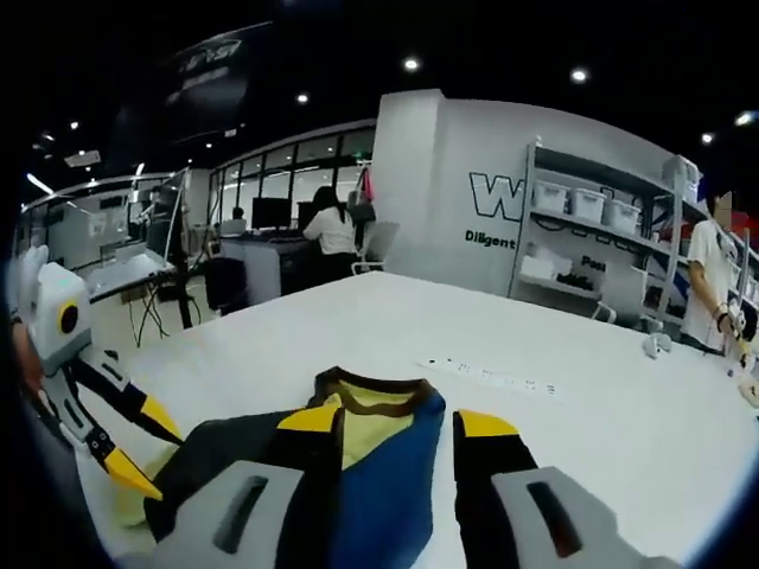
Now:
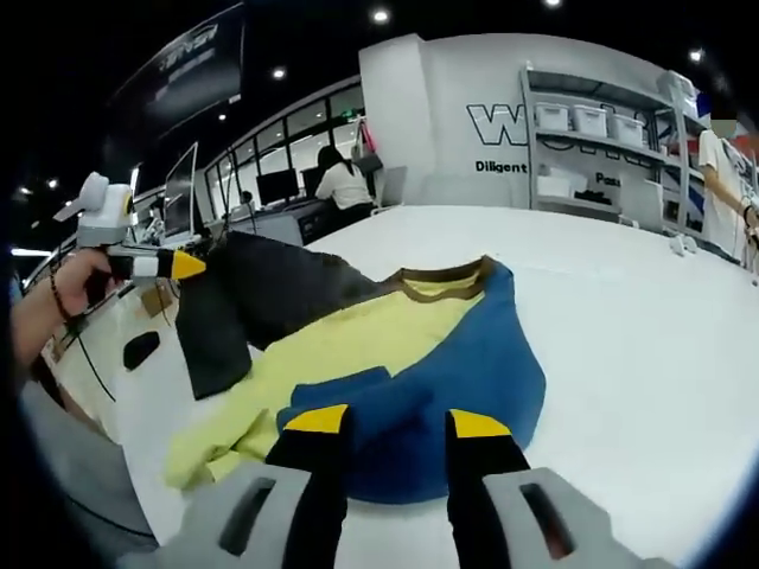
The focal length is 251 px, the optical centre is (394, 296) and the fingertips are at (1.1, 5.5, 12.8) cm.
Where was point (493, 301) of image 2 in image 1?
[416, 431]
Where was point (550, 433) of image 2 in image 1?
[428, 567]
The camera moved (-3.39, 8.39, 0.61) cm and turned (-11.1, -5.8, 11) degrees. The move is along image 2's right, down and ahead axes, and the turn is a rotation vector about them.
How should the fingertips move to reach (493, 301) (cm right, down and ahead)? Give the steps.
Match in image 1: (416, 431)
Lens distortion: too large to triangulate
Depth by eye ≈ 25.1 cm
Right of the camera ≈ 10.5 cm
Down from the camera ≈ 0.6 cm
From the fingertips = (right, down, depth) - fingertips = (10.5, 0.6, 25.1) - (1.1, 5.5, 12.8) = (9.4, -4.9, 12.3) cm
Between the fingers? no
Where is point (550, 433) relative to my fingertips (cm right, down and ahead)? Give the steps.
Match in image 1: (428, 567)
Lens distortion: large, but it has little effect on this depth
Corrected for the turn = (428, 567) rotated by (11.1, 5.8, -11) degrees = (487, 473)
Disparity in x = 487 - 550 = -63 px
Pixels from centre = 487 - 394 = 93 px
Depth = (focal length × move right - pixels from centre × move ahead) / disparity = (251 × (-3.39) - 93 × 0.61) / (-63) = (-850.89 - 56.73) / (-63) = -907.62 / (-63) = 14.4 cm
Right of the camera ≈ 12.1 cm
Down from the camera ≈ 10.6 cm
From the fingertips = (right, down, depth) - fingertips = (12.1, 10.6, 14.4) - (1.1, 5.5, 12.8) = (11.0, 5.1, 1.6) cm
Between the fingers? no
